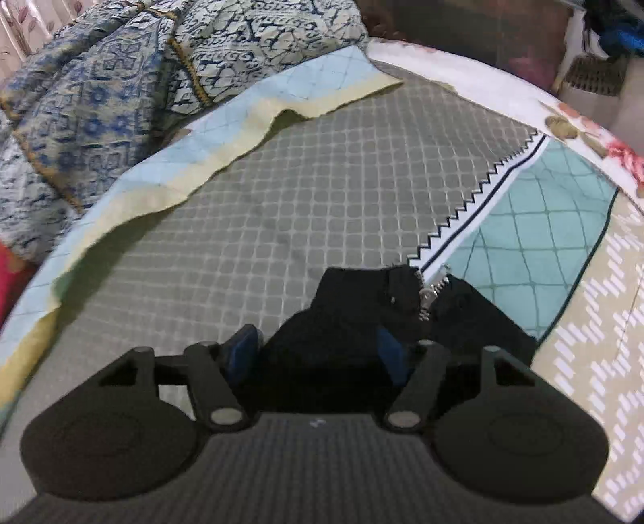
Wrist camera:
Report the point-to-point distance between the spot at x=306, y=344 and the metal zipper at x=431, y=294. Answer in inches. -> 2.5
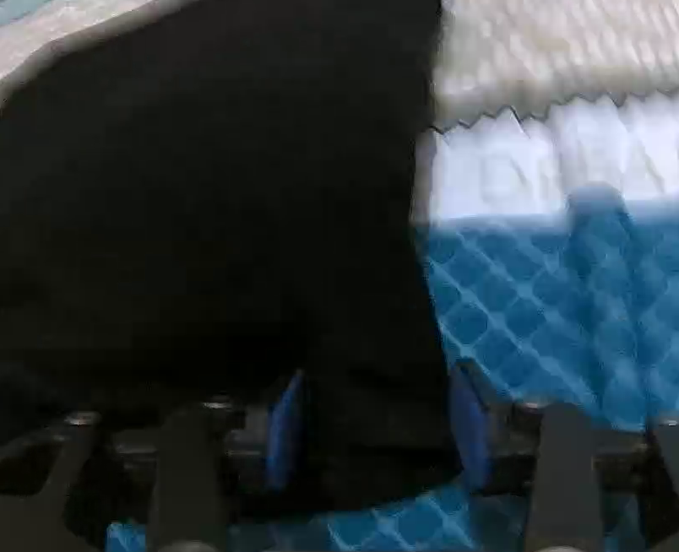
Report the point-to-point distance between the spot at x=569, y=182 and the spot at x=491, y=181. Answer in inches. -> 1.0
